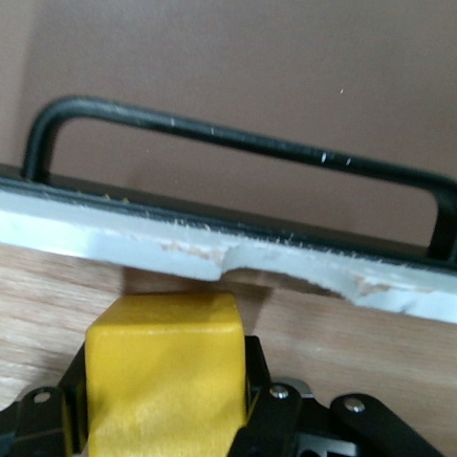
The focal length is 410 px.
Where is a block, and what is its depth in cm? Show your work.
Location: (165, 354)
Opposite edges: (86, 375), (244, 375)
Span in pixels = 244 - 86 = 158 px
Actual span ≈ 4.8 cm
Depth = focal length * actual span / span in pixels = 410 * 4.8 / 158 = 12.5 cm
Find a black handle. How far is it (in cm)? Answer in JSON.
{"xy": [451, 236], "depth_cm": 14.2}
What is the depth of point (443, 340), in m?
0.166
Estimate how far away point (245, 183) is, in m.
0.293
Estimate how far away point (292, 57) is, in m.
0.278
